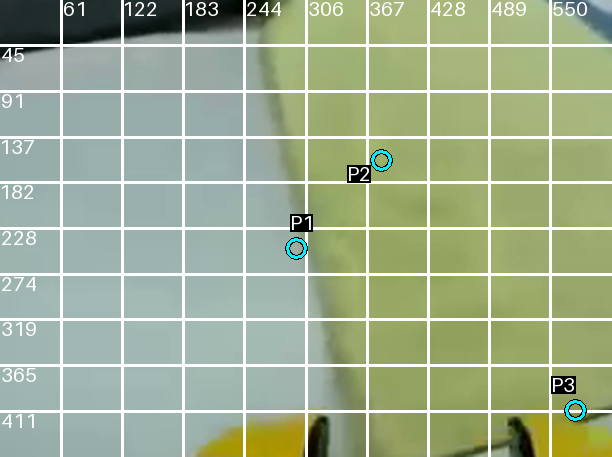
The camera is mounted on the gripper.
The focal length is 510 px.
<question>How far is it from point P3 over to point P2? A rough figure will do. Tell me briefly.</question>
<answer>roughly 0.13 meters</answer>
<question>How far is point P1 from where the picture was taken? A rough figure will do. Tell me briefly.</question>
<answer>It's roughly 0.18 meters from the lens.</answer>
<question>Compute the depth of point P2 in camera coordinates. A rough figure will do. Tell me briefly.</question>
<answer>It's about 0.22 meters away.</answer>
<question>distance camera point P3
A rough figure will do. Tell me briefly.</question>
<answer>About 0.16 meters from the camera.</answer>
